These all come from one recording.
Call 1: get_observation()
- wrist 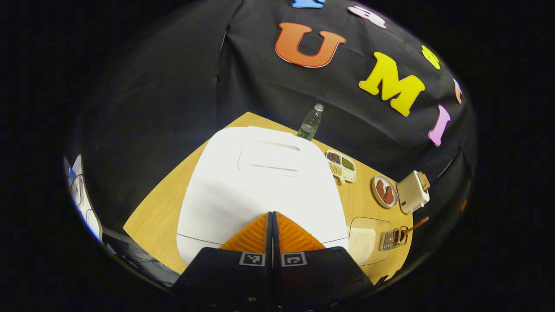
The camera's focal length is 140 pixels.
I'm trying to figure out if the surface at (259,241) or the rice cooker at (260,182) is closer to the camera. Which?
surface at (259,241)
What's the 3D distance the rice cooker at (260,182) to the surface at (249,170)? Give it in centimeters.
2.5
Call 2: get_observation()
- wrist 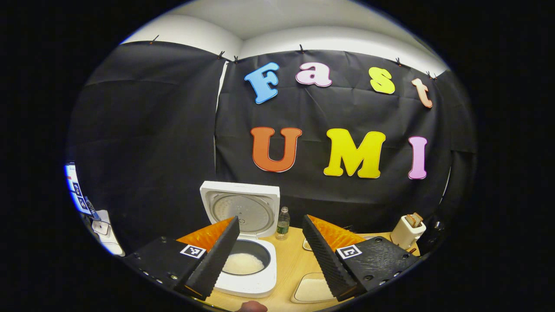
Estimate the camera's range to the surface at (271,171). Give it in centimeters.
80.2
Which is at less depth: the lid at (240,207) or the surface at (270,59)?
lid at (240,207)
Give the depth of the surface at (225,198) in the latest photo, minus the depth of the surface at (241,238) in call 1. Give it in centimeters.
24.9
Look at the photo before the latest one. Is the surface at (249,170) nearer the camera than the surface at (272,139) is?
yes
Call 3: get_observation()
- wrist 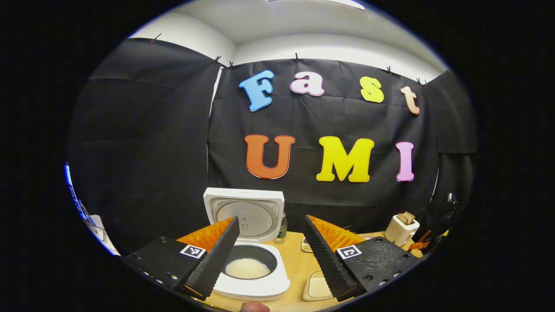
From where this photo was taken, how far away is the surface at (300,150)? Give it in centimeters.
77.0
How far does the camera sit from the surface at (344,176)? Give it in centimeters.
70.1
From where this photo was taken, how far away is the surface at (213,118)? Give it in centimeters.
86.2
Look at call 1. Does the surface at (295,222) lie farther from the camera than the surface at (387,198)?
no
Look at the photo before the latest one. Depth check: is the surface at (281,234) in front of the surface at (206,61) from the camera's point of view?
yes
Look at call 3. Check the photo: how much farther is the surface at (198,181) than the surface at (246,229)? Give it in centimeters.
40.2
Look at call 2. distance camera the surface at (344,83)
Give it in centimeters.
60.8
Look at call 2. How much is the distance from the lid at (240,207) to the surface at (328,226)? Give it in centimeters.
29.6
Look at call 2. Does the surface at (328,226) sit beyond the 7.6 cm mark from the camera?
yes
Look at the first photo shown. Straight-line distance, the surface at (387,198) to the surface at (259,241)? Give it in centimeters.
59.8
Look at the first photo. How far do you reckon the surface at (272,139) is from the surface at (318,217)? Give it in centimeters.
15.9
